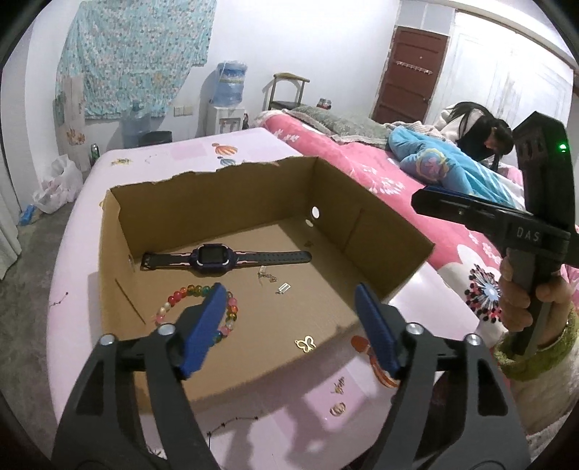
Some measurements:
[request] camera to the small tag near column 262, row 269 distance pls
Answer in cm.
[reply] about 28.4 cm
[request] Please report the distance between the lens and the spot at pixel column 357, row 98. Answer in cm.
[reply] about 246.4 cm
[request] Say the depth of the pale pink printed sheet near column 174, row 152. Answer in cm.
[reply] about 51.0 cm
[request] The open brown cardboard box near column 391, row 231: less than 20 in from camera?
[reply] yes
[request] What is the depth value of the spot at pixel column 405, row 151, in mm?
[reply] about 713 mm
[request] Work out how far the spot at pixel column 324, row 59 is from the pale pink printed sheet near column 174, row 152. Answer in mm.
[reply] about 2245 mm
